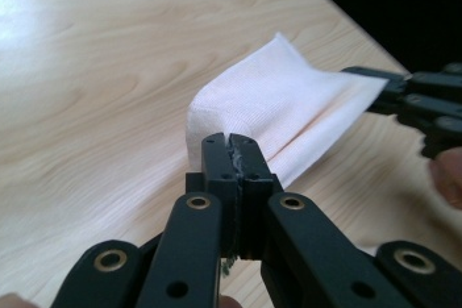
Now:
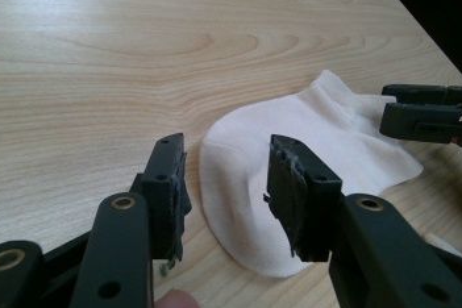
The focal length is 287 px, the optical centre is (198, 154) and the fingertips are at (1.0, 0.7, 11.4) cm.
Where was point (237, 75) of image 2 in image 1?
[111, 125]
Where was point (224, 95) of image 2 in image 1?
[94, 151]
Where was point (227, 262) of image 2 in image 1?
out of view
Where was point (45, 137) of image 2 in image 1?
out of view
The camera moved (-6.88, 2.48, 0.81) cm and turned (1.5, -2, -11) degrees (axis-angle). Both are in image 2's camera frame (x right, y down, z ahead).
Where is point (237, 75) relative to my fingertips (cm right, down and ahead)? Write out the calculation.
Match in image 1: (111, 125)
Lens distortion: small
With the camera's turn undone = (111, 125) rotated by (-1.5, 2, 11) degrees = (128, 118)
Parallax in x = 128 - 237 = -109 px
Pixels from centre = 128 - 198 = -70 px
Depth = (focal length * move right - pixels from centre * move ahead) / parallax = (287 * (-6.88) - (-70) * 0.81) / (-109) = (-1974.56 - (-56.7)) / (-109) = -1917.86 / (-109) = 17.6 cm
Right of the camera = (x - centre x) * depth / focal length = (237 - 198) * 17.6 / 287 = 2.4 cm
Down from the camera = (y - centre y) * depth / focal length = (75 - 154) * 17.6 / 287 = -4.8 cm
From the fingertips = (right, down, depth) - fingertips = (2.4, -4.8, 17.6) - (1.0, 0.7, 11.4) = (1.4, -5.5, 6.2) cm
Is that point where the fingertips would close? no
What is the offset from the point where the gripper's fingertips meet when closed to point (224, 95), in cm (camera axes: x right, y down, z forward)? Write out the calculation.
Match in image 1: (94, 151)
Lens distortion: small
With the camera's turn undone = (94, 151) rotated by (-1.5, 2, 11) degrees = (107, 140)
Parallax in x = 107 - 224 = -117 px
Pixels from centre = 107 - 198 = -91 px
Depth = (focal length * move right - pixels from centre * move ahead) / parallax = (287 * (-6.88) - (-91) * 0.81) / (-117) = (-1974.56 - (-73.71)) / (-117) = -1900.85 / (-117) = 16.2 cm
Right of the camera = (x - centre x) * depth / focal length = (224 - 198) * 16.2 / 287 = 1.5 cm
Down from the camera = (y - centre y) * depth / focal length = (95 - 154) * 16.2 / 287 = -3.3 cm
From the fingertips = (right, down, depth) - fingertips = (1.5, -3.3, 16.2) - (1.0, 0.7, 11.4) = (0.5, -4.0, 4.8) cm
Is that point where the fingertips would close? no
